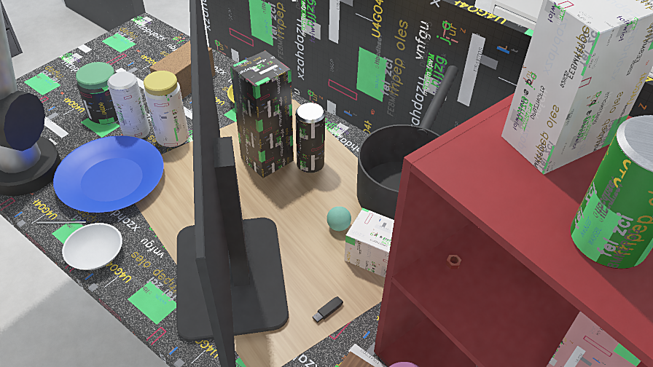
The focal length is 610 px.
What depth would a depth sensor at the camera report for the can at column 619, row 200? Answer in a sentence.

From the lens, the can at column 619, row 200 is about 18.5 inches away.

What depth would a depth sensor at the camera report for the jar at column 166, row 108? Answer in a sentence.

From the lens, the jar at column 166, row 108 is about 44.1 inches away.

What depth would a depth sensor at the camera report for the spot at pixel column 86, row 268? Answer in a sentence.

From the lens, the spot at pixel column 86, row 268 is about 38.2 inches away.

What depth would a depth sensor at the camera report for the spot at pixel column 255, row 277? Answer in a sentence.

From the lens, the spot at pixel column 255, row 277 is about 38.6 inches away.

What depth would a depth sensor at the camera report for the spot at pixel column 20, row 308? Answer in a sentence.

From the lens, the spot at pixel column 20, row 308 is about 71.9 inches away.

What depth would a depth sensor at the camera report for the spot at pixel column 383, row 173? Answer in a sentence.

From the lens, the spot at pixel column 383, row 173 is about 45.4 inches away.

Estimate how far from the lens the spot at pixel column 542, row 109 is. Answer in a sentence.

From the viewpoint of this photo, the spot at pixel column 542, row 109 is 22.3 inches away.

